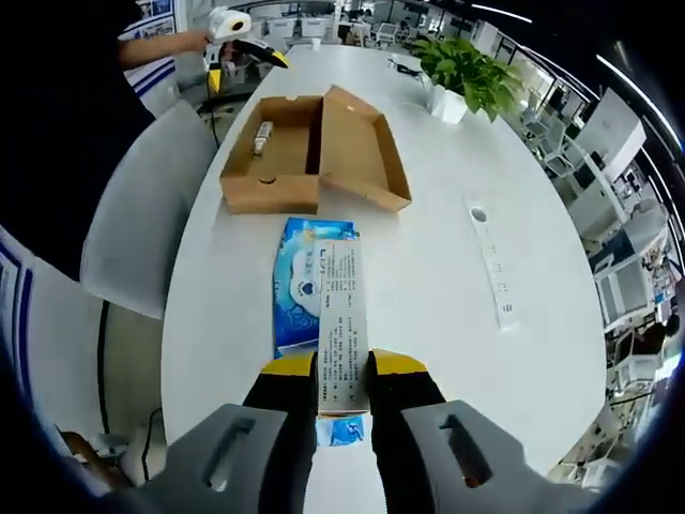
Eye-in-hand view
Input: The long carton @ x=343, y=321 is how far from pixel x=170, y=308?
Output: 0.321 m
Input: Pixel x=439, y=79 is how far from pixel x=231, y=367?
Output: 0.870 m
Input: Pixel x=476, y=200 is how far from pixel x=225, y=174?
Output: 0.524 m
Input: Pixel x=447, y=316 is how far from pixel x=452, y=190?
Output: 0.292 m
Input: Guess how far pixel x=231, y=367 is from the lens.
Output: 0.256 m
